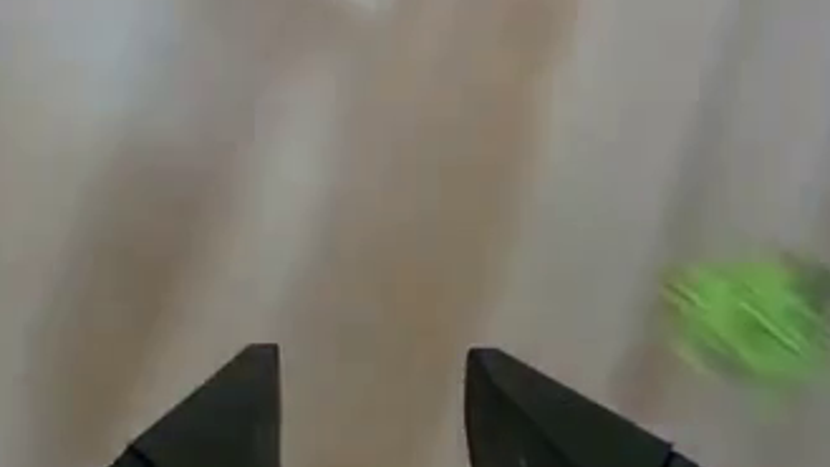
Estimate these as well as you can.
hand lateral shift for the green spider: right 101 mm
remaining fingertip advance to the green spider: 88 mm
